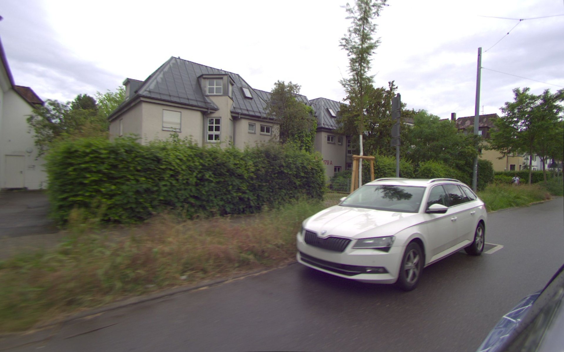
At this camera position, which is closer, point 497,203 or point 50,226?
point 50,226

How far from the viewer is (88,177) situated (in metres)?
6.75

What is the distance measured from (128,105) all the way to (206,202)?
14.4 metres

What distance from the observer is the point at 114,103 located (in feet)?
99.8

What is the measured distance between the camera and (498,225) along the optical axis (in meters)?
8.87

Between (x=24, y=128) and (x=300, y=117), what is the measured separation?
18556mm

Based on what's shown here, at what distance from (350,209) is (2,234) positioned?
7107mm

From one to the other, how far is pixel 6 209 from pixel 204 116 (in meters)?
12.3

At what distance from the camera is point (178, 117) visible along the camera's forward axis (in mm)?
18930

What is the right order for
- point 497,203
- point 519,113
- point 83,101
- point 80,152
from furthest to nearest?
point 83,101, point 519,113, point 497,203, point 80,152

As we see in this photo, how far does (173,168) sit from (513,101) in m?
25.8

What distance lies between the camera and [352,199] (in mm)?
5606

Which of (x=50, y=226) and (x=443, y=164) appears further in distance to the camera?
(x=443, y=164)

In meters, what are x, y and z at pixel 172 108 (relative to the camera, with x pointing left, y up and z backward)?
(6.71, 3.95, -18.59)

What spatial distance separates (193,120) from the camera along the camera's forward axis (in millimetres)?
19496

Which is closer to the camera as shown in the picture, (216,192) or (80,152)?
(80,152)

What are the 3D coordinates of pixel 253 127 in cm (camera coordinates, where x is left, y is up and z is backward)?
(191, 337, -2275)

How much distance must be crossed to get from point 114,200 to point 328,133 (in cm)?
2320

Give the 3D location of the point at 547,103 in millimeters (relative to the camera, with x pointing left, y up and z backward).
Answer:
(-19579, 4870, -21197)

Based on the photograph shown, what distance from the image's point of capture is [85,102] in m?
63.4

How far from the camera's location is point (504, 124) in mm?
22949

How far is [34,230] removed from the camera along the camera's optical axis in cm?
651

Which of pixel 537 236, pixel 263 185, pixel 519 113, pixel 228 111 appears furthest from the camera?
pixel 519 113
